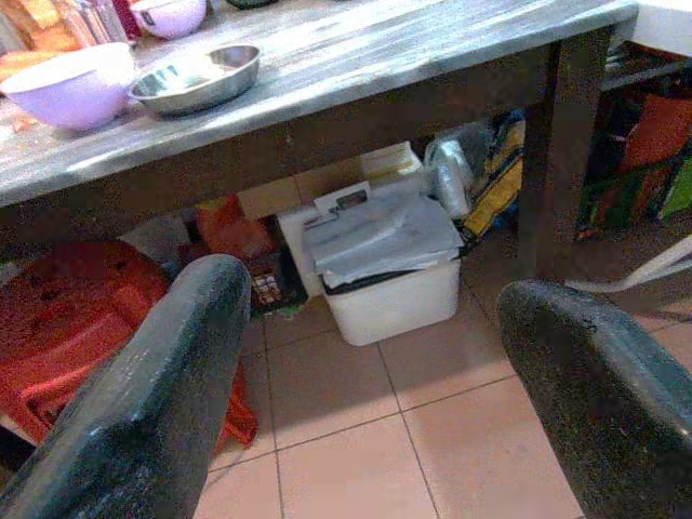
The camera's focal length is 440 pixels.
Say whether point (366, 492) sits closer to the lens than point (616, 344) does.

No.

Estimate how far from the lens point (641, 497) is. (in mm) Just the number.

62

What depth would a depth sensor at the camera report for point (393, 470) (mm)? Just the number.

846

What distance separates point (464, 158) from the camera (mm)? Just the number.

1102

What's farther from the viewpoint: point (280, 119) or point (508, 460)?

point (508, 460)

